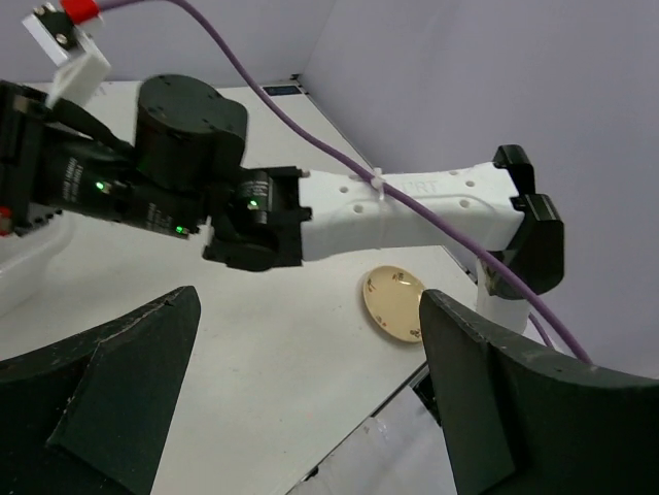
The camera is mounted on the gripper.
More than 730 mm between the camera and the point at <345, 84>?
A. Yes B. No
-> A
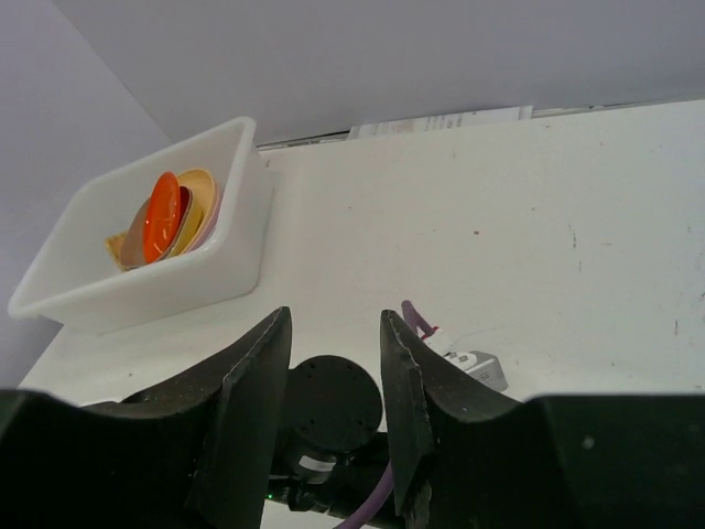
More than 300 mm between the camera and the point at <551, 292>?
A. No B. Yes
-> B
